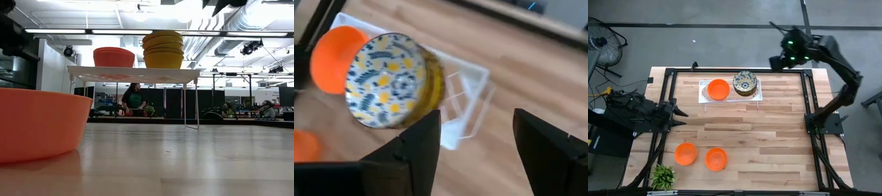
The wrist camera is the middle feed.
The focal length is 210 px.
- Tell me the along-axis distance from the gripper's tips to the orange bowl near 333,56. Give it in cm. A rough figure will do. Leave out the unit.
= 28
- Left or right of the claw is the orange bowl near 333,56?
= left
